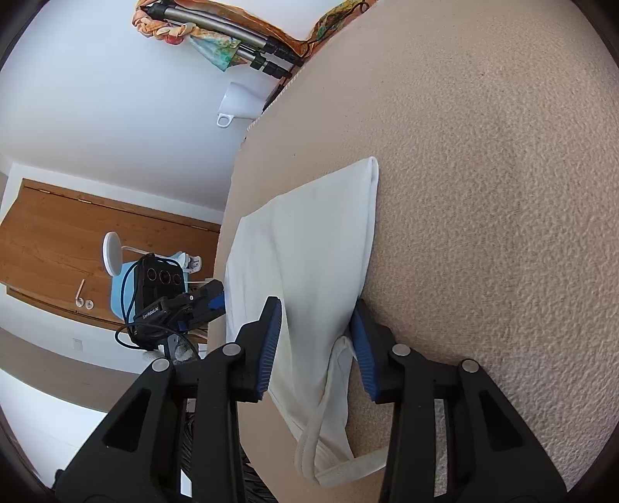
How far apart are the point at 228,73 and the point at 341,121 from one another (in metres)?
0.430

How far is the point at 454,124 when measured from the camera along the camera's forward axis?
0.085 meters

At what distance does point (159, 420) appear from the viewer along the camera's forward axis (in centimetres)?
4.1

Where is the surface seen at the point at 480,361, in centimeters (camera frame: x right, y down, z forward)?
(6.0, 4.2, 6.1)

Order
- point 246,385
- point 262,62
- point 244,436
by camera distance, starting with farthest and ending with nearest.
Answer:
point 262,62 > point 244,436 > point 246,385

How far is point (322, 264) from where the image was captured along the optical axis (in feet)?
0.404

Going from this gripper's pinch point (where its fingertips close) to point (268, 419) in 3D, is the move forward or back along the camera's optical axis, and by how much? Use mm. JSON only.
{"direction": "forward", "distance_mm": 43}

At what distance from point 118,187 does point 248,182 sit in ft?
5.223

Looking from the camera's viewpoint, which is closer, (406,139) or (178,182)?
(406,139)

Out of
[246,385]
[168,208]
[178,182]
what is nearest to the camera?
[246,385]

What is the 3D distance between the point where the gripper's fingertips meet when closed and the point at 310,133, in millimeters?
165

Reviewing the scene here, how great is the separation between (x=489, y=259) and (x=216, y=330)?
43.8 centimetres

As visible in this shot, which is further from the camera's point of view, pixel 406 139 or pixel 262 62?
pixel 262 62

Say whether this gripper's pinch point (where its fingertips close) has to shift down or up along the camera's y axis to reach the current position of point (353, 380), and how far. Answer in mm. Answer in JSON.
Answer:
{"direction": "down", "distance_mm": 36}

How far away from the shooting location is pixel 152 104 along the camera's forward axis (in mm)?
495

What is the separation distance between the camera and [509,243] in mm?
62

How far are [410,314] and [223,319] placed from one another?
0.338m

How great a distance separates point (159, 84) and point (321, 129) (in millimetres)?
550

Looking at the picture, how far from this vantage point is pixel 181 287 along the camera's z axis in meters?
0.326

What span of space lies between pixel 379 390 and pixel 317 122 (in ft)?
0.708

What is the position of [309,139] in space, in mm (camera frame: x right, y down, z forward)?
(-1, -98, 211)

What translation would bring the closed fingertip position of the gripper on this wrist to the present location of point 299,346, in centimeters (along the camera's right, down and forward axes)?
(-0.8, 2.4, 0.2)

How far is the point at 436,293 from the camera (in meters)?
0.084

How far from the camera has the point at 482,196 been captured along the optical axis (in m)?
0.073

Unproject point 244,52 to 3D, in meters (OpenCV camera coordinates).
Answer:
(-0.117, -0.336, 0.306)

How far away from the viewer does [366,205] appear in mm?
115

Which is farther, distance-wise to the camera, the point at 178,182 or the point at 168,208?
the point at 168,208
